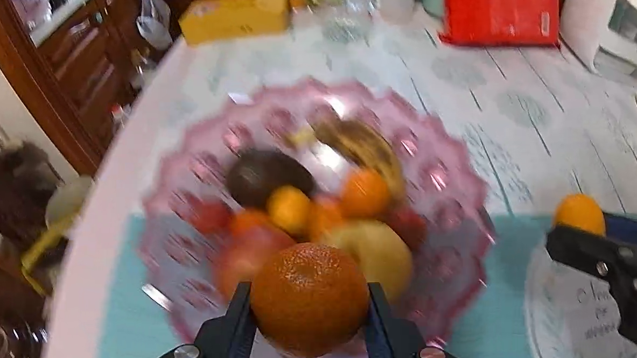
Looking at the red package and the dark avocado, the one further back is the red package.
The width of the small orange citrus at (310,294) is 3.9 centimeters.
From where the picture was taken, the small orange citrus at (310,294) is about 9.9 centimeters away.
The segment joining the red package at (495,2) and the dark avocado at (259,173) has a length of 48.0 centimeters.
